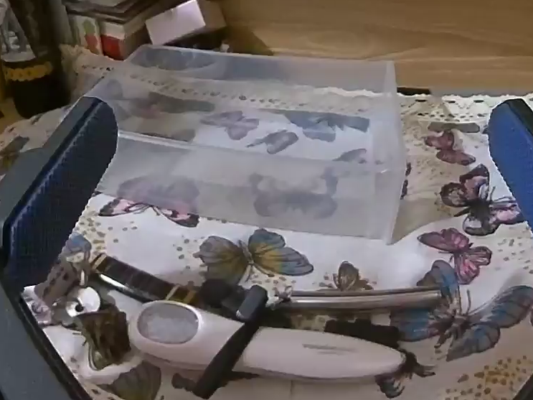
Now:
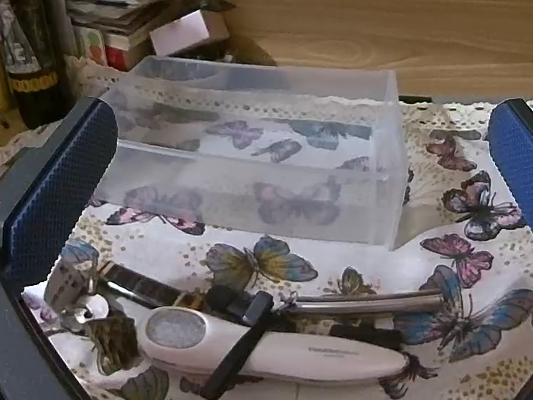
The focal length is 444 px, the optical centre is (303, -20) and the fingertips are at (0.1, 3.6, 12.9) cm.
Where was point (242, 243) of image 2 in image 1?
[236, 236]
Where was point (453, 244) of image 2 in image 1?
[451, 239]
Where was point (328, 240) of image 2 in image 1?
[324, 234]
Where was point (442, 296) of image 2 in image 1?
[439, 293]
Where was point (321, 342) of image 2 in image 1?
[316, 338]
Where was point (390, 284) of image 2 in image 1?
[387, 279]
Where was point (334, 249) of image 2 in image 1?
[331, 243]
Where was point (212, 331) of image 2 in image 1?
[205, 326]
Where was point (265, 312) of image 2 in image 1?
[259, 307]
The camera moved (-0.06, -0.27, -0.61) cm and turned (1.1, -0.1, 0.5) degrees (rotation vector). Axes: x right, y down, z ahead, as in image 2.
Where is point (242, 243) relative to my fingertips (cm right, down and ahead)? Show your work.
In image 1: (236, 236)
Lens distortion: too large to triangulate
Depth by eye ~ 28.6 cm
Right of the camera ~ -4.6 cm
Down from the camera ~ 19.5 cm
From the fingertips = (right, down, depth) - fingertips = (-4.6, 19.5, 28.6) - (0.1, 3.6, 12.9) = (-4.7, 15.9, 15.7) cm
Between the fingers? no
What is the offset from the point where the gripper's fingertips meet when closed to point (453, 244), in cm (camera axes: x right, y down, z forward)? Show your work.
In image 1: (451, 239)
Lens distortion: too large to triangulate
Depth by eye ~ 27.8 cm
Right of the camera ~ 11.3 cm
Down from the camera ~ 19.9 cm
From the fingertips = (right, down, depth) - fingertips = (11.3, 19.9, 27.8) - (0.1, 3.6, 12.9) = (11.2, 16.3, 14.9) cm
Between the fingers? no
